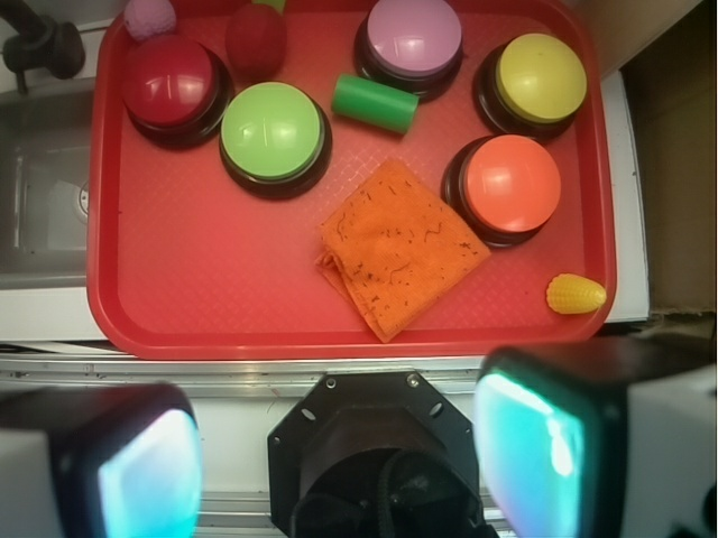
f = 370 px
How far back from the lens is point (123, 186)? A rough figure will do. Reply in plain English.
286 millimeters from the camera.

How far away from the viewer does point (190, 266) sit? A rough figure will do. Reply in plain English.
285 millimeters.

Give me the depth of point (610, 147). A rough figure will do. Reply in plain English.
Roughly 309 millimeters.

Could you estimate how far point (84, 159) is from the camera? A rough figure will do. Reply in plain English.
It's about 288 millimeters away.

the camera and point (56, 316) less than 200 millimeters apart?
nope

